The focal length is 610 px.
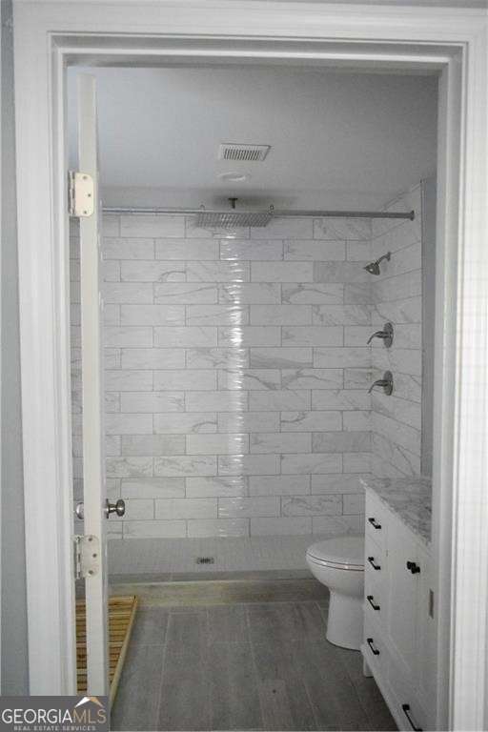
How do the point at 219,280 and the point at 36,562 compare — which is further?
the point at 219,280

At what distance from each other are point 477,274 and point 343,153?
1992 millimetres

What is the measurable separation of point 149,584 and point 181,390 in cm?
146

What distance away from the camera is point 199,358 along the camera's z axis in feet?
15.1

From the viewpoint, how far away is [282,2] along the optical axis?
4.24ft

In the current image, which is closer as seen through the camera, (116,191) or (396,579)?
(396,579)

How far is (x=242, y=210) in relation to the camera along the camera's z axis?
3.92 metres

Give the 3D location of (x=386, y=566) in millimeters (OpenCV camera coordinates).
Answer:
(581, 819, 2477)

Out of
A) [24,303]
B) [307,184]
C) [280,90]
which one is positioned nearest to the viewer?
[24,303]

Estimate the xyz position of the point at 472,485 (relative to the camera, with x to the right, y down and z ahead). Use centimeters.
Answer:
(50, 26, 133)

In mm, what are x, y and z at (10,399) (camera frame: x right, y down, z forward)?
(-491, 71, 1272)

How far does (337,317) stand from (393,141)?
1.90m

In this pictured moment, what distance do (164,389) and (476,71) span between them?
140 inches

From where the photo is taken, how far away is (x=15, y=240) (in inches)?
50.3

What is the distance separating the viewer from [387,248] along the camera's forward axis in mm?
4328

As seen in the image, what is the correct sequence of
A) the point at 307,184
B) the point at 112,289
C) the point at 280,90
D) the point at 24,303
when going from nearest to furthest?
the point at 24,303
the point at 280,90
the point at 307,184
the point at 112,289

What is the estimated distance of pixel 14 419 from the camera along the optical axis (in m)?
1.29

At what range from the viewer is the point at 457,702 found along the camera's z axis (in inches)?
52.8

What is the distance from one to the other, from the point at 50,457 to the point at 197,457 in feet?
11.1

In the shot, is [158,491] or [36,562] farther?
[158,491]

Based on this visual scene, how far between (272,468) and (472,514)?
133 inches

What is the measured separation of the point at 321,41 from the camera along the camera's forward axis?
132cm

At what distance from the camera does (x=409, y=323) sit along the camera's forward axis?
12.9ft
